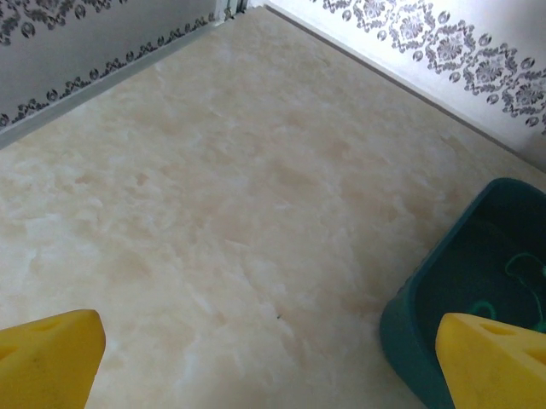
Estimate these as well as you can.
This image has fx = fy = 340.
Query: Distance of the point at 75,302 from the lens? Report lengths in cm. Digits only.
Result: 24.0
Query: Compare the depth of the teal tray @ 426,298 and the point at 66,77. Which is farther?
Result: point at 66,77
Query: Tell me by how much the point at 339,69 is farther from the camera than the point at 245,301. Report lengths in cm. Digits only.
Result: 21.3
Query: the depth at the point at 545,251? Report lengths in cm. Digits only.
Result: 34.9
